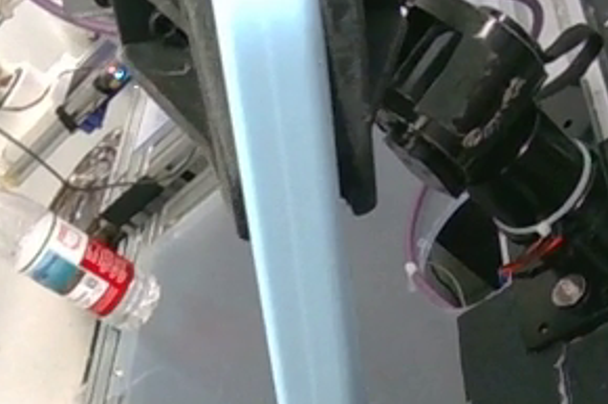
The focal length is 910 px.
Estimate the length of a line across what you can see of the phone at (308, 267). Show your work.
Actual size ≈ 1.2 cm
Edge pixels: (257, 276), (346, 262)
Apparent size = sqrt((346 - 257)^2 + (276 - 262)^2) = 90 px
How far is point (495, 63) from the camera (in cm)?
43.0
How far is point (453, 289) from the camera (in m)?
0.566
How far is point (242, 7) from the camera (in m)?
0.100
